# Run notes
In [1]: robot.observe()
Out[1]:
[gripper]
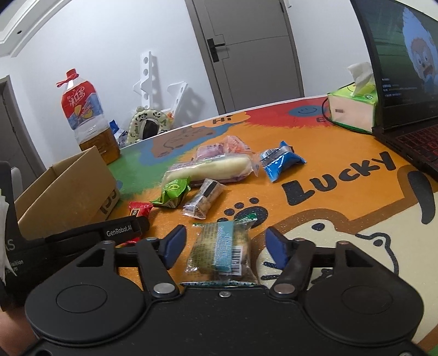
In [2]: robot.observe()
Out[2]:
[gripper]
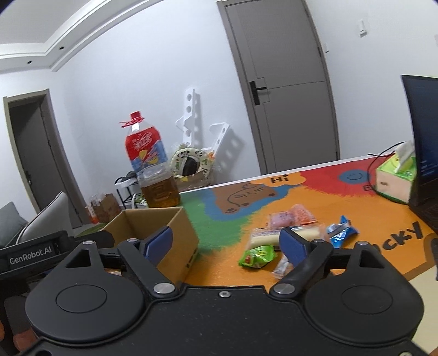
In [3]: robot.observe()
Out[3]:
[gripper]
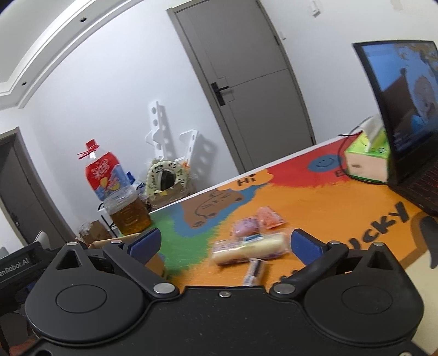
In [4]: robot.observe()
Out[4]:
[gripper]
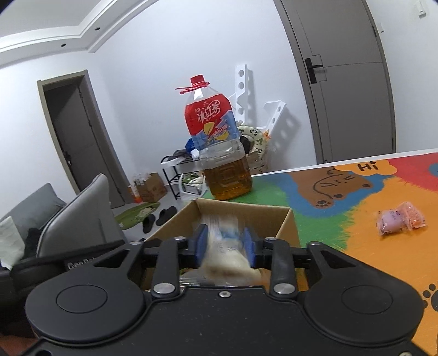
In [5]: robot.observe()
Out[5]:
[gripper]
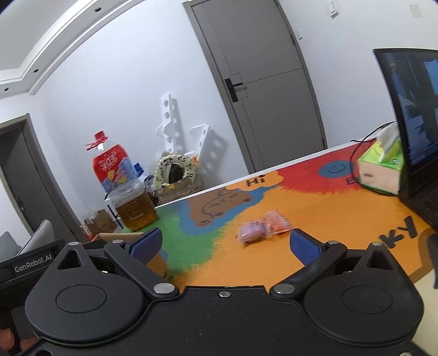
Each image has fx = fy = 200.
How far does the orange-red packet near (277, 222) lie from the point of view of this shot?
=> ~33.9 cm.
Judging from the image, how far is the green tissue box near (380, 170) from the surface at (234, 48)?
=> ~178.3 cm.
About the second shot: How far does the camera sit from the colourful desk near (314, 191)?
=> ~46.5 cm.
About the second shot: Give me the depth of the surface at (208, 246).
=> ~38.5 cm.
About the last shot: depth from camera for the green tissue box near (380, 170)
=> ~28.9 cm.
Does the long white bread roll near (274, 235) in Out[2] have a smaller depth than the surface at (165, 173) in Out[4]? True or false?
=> True.
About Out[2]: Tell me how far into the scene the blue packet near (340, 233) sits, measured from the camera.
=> ~28.1 cm.
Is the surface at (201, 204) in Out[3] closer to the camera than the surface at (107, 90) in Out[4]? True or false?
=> True.
